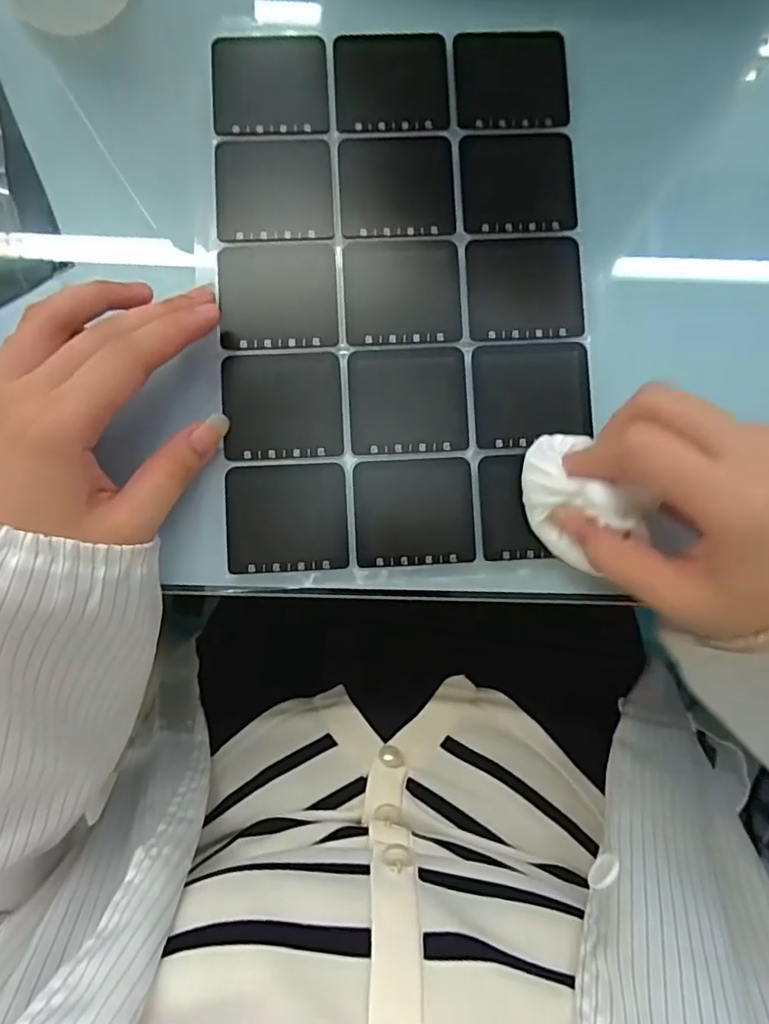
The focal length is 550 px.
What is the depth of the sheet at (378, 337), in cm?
26.2
